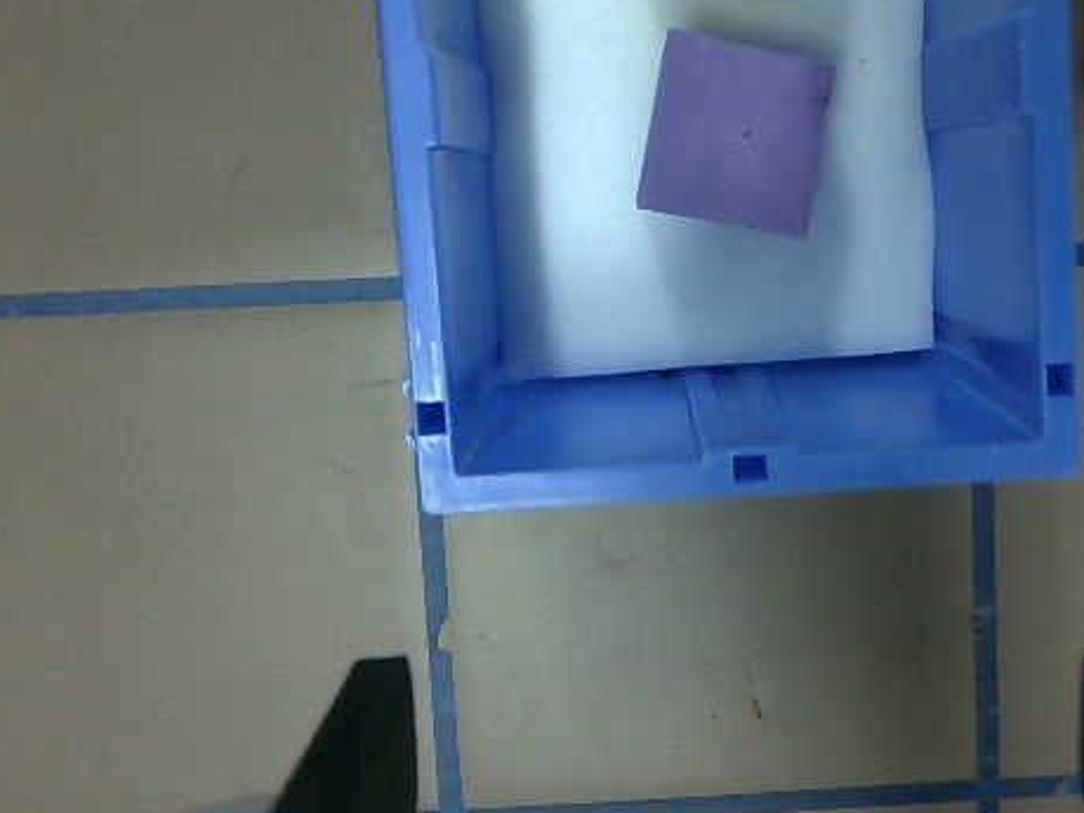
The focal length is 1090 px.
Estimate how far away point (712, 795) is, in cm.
48.9
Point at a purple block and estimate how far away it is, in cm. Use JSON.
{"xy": [738, 109], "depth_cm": 36.8}
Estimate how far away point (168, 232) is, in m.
0.462
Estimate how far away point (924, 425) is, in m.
0.359
